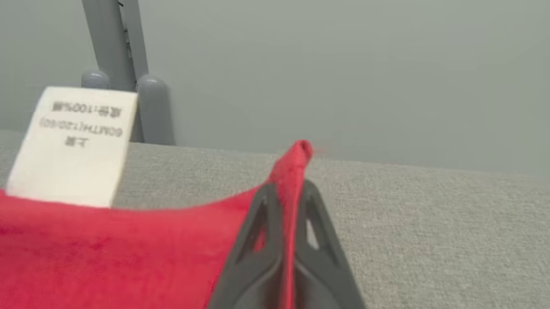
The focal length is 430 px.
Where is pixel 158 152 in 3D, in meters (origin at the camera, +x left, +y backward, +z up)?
(0.071, -0.264, 0.001)

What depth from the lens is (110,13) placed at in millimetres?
505

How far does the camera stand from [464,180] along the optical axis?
10.06 inches

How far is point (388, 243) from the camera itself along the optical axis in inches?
8.04

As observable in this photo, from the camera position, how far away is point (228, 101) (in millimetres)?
556

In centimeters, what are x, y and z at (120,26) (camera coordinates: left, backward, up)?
(18.6, -52.2, 15.5)

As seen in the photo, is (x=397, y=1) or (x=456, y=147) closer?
(x=397, y=1)

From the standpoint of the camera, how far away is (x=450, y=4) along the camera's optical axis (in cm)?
45.3

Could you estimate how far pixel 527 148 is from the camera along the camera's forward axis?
1.814 feet

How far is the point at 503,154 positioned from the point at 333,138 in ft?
0.727

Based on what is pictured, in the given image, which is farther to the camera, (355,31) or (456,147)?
(456,147)

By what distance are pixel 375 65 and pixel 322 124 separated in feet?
0.342

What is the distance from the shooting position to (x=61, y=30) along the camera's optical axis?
514mm

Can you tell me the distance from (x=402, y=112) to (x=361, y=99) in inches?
2.13

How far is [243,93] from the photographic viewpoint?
0.547m

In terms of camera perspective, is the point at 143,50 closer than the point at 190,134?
Yes

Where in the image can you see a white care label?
(72,147)

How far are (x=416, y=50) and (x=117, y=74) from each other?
0.368m
